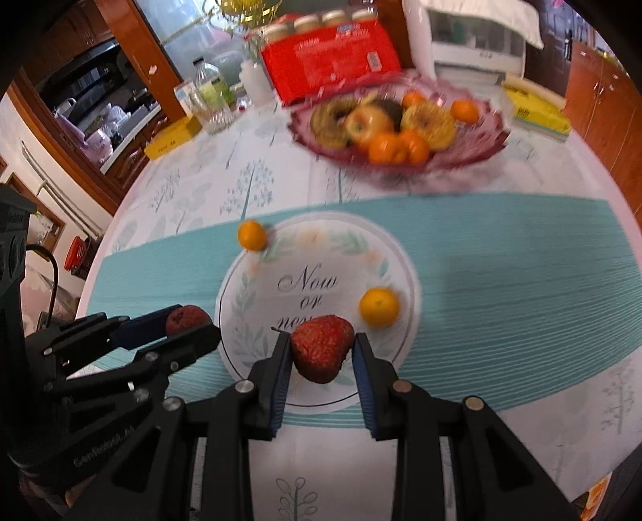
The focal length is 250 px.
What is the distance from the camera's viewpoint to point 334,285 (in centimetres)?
22.6

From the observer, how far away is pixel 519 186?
0.222 metres

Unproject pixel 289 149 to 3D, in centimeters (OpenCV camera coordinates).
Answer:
(-5.1, -19.9, 34.8)

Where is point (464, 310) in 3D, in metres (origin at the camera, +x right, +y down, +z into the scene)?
(0.123, 0.030, 0.185)

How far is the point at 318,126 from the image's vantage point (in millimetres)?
244

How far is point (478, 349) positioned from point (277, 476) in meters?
0.202

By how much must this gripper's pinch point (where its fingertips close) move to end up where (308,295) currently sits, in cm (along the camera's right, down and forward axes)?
(-1.4, -1.8, 9.8)

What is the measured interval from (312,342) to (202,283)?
0.216 meters

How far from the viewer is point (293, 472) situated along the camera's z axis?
0.513 feet

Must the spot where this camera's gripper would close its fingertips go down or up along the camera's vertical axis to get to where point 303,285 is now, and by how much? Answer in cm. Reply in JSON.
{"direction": "up", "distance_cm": 2.7}

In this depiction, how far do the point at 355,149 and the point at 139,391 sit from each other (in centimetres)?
27.6

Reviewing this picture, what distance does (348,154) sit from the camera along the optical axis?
9.38 inches

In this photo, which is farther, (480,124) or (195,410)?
(480,124)

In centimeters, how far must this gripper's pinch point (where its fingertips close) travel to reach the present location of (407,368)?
9.1

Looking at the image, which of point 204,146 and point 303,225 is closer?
point 303,225

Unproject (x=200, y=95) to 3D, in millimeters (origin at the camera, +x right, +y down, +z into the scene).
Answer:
(-327, -487, 466)

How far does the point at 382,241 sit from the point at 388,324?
0.090 m

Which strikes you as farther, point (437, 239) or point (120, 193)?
point (120, 193)

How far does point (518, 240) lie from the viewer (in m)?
0.196

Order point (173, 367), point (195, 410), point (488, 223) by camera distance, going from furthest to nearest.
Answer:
point (488, 223) > point (173, 367) > point (195, 410)

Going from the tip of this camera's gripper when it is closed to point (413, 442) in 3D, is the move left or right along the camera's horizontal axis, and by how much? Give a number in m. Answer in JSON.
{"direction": "right", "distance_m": 0.023}

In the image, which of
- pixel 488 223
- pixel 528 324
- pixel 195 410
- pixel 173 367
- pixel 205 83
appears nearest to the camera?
pixel 195 410

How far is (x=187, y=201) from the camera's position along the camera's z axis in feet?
1.183

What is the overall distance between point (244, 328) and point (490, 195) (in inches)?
12.19

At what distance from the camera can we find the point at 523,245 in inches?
7.53

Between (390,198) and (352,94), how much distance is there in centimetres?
21.1

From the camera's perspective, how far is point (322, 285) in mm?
229
